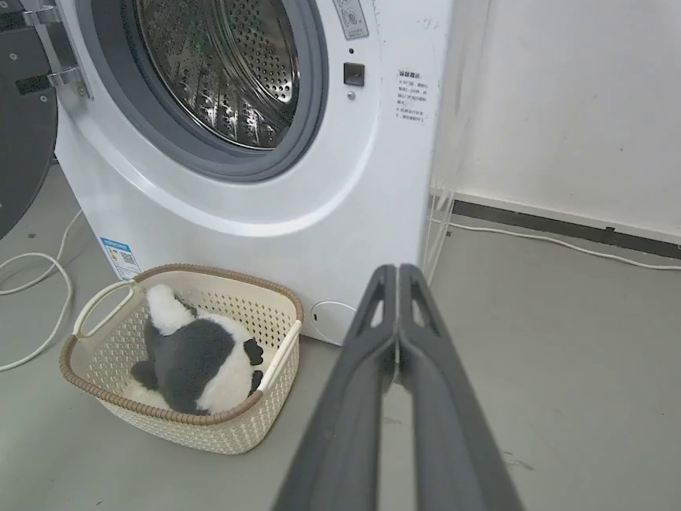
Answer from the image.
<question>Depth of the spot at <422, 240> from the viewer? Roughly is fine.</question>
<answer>around 48 centimeters</answer>
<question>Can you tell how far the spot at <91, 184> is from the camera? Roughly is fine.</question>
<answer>around 67 centimeters</answer>
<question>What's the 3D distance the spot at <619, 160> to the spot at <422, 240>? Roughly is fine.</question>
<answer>around 63 centimeters</answer>
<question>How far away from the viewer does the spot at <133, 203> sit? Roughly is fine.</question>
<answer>around 65 centimeters</answer>
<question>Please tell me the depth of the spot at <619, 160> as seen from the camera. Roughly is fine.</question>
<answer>around 78 centimeters</answer>
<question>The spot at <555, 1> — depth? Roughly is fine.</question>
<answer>around 67 centimeters</answer>
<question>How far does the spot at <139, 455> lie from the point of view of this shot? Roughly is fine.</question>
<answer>around 59 centimeters</answer>
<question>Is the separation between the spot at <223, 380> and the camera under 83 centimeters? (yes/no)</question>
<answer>yes</answer>
